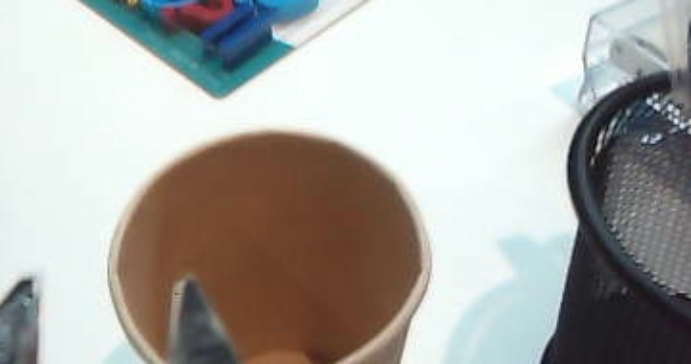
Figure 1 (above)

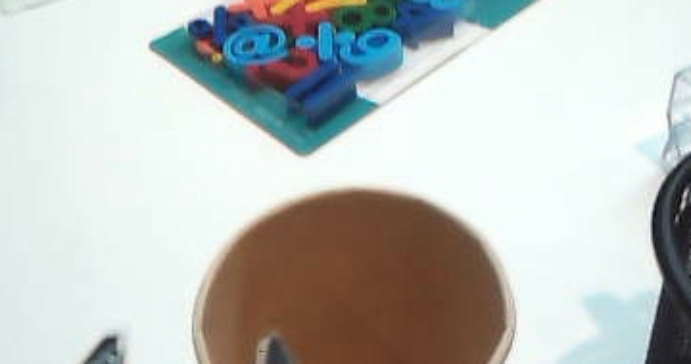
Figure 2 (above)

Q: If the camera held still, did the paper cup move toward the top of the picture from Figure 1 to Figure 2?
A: no
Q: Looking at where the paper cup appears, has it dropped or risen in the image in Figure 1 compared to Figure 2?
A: risen
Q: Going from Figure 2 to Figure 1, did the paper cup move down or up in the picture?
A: up
